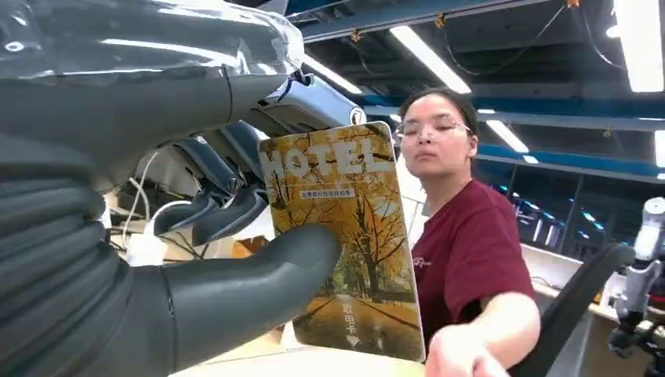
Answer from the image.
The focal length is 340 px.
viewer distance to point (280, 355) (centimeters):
37.4
